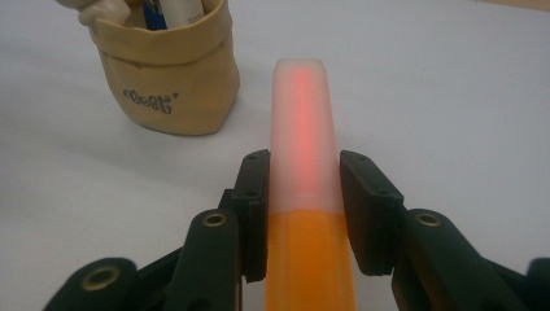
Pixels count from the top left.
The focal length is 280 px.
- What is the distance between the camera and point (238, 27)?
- 28.6 cm
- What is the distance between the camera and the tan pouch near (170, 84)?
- 15.8 cm
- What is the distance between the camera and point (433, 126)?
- 20.3 cm
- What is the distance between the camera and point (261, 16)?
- 30.2 cm
